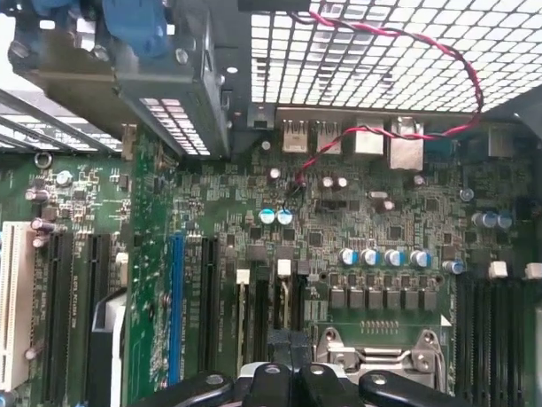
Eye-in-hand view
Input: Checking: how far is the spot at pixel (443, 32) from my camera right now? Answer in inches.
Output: About 4.0 inches.
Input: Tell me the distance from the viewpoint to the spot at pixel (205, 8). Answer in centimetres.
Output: About 9.0 centimetres.
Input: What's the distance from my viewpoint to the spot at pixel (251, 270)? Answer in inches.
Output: About 7.6 inches.
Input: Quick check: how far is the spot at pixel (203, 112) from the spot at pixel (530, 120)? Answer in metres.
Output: About 0.146 metres.
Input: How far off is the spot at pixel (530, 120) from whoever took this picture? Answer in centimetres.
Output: About 16.0 centimetres.
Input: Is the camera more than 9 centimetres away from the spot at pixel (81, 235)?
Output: Yes.
